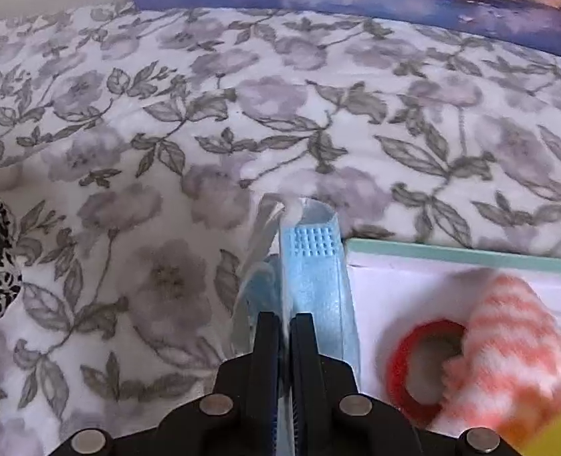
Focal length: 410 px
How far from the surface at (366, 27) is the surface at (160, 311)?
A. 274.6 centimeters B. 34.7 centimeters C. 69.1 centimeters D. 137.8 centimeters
B
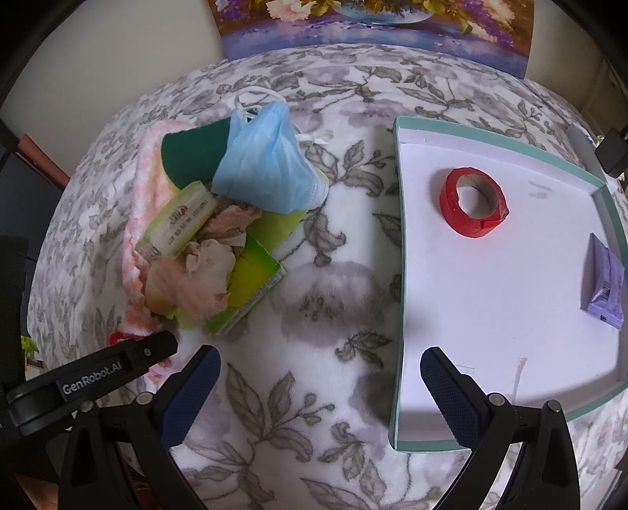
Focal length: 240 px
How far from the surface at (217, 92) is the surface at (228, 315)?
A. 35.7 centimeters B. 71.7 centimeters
A
